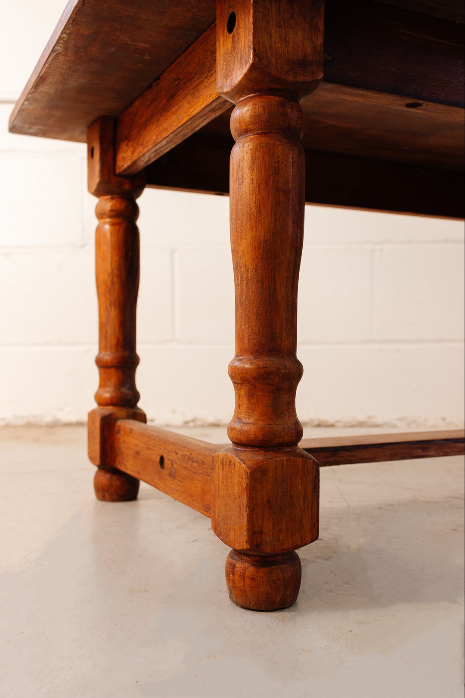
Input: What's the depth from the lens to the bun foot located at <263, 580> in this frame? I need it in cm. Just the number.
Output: 75.5
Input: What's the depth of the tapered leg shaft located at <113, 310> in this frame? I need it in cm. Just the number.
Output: 110.1
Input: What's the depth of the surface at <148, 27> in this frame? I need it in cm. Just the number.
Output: 84.3
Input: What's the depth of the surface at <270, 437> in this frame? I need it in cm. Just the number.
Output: 74.6
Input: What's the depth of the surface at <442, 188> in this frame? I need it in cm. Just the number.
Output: 121.6
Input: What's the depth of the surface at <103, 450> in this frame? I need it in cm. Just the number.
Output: 108.8
